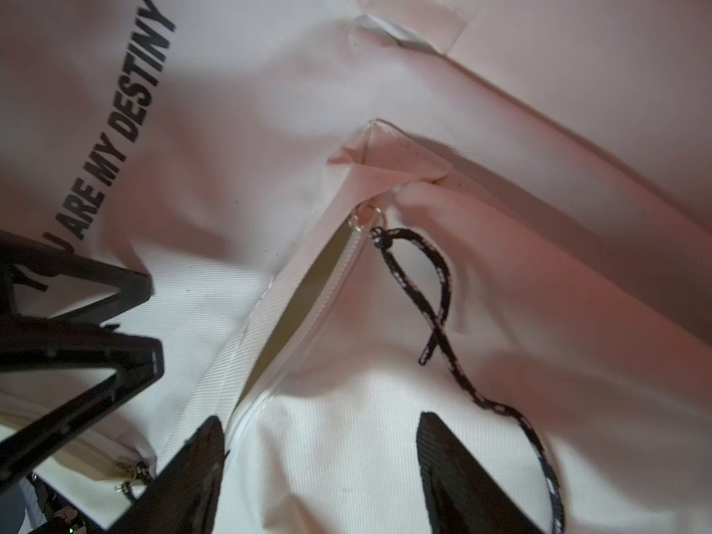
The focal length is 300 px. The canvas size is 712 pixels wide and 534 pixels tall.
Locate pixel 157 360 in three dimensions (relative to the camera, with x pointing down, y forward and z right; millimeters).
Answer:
(33, 107, -76)

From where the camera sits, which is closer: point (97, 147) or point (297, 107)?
point (297, 107)

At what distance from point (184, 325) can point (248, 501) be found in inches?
3.77

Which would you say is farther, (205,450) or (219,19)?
(219,19)

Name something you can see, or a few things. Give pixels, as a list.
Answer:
- black cord (423,286)

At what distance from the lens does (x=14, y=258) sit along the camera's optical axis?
125 mm

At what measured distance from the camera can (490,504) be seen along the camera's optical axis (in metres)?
0.07

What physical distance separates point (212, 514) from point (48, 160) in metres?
0.21

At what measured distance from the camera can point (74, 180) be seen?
160mm

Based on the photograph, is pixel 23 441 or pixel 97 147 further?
pixel 97 147

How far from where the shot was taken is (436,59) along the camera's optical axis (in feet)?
0.38

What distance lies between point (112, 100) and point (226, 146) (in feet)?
0.25

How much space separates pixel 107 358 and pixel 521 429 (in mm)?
158

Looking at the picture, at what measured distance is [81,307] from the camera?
0.15 meters

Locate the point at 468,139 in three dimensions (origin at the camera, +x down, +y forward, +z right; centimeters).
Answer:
(-4.7, 12.1, 4.3)

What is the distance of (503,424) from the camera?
13.2 cm

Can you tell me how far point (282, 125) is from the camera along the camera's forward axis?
13.3cm

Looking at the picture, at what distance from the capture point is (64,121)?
0.503 feet
